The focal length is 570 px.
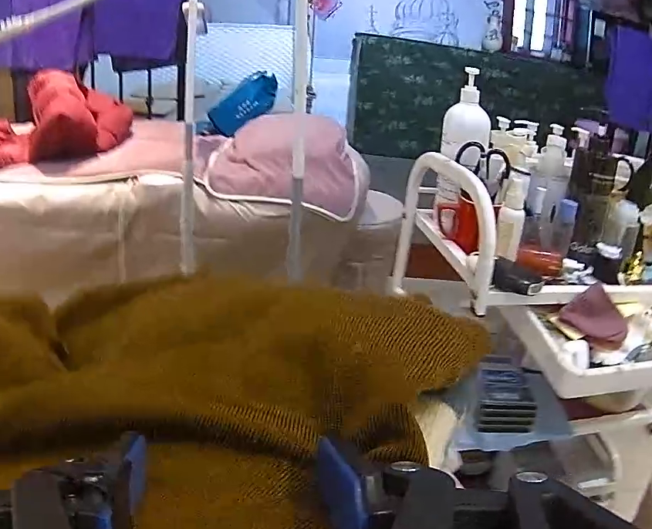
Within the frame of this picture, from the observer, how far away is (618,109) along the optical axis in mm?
1904

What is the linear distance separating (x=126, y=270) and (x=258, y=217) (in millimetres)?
270

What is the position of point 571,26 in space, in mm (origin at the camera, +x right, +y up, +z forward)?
(1577, 1494, 3169)

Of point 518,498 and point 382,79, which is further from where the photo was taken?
point 382,79

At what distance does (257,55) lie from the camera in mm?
2645

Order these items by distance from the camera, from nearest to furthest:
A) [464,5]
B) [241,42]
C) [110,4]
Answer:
[110,4] < [241,42] < [464,5]

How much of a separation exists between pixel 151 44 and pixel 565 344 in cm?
161.9

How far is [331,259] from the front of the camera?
1.124 meters

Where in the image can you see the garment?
(201, 370)

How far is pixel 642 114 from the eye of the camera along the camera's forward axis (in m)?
1.901

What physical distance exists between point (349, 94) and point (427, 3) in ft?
2.576

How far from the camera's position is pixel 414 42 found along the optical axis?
2.961 meters

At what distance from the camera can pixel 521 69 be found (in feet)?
9.899

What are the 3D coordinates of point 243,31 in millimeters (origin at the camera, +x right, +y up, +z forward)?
(-374, 1157, 2657)

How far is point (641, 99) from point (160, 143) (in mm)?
1724

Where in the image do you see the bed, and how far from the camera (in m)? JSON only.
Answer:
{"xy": [78, 200], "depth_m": 0.991}

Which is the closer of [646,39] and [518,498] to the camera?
[518,498]

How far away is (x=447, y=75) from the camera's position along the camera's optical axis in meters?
2.995

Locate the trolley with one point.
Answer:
(564, 262)

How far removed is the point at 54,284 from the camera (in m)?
1.029
